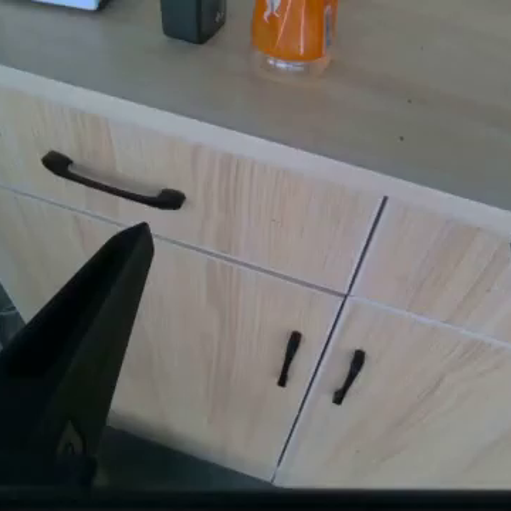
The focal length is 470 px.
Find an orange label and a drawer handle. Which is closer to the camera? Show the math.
Orange label: pixel (293, 29), depth ≈ 36.5 cm
Drawer handle: pixel (169, 199), depth ≈ 40.2 cm
Depths: 36.5 < 40.2
Closer to the camera: orange label
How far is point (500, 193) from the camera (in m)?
0.349
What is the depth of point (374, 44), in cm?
43.4
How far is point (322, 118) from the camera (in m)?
0.363
